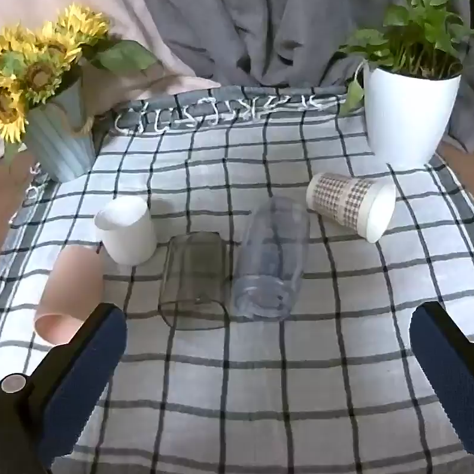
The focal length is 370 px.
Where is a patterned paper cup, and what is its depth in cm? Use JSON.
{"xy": [352, 204], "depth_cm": 40.5}
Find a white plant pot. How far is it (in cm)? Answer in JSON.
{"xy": [409, 118], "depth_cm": 46.0}
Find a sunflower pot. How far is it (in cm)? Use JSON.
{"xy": [62, 136], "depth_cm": 51.0}
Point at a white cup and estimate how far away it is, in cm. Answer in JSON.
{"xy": [126, 230], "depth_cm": 38.6}
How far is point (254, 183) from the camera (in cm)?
52.7
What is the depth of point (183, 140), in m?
0.62
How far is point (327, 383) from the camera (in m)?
0.31
